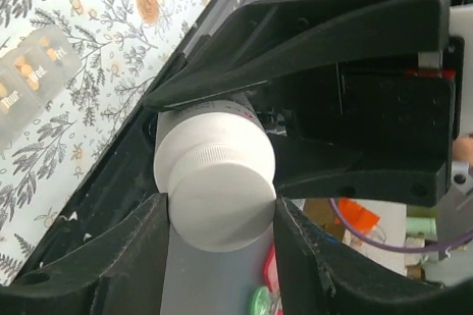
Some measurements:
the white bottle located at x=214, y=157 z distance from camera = 13.6 centimetres
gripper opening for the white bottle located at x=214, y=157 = 4.6 centimetres
